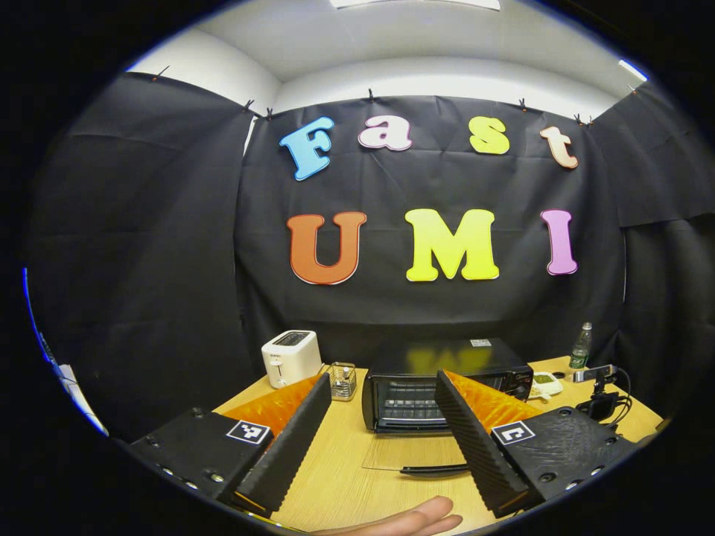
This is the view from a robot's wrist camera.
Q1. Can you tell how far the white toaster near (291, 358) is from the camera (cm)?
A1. 56.1 cm

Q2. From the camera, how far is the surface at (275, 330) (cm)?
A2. 87.5 cm

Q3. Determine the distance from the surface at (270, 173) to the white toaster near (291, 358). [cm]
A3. 81.7 cm

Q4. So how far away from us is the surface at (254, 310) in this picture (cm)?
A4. 88.9 cm

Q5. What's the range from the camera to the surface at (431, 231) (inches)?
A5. 30.4 in

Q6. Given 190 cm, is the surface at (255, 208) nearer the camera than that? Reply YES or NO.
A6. YES

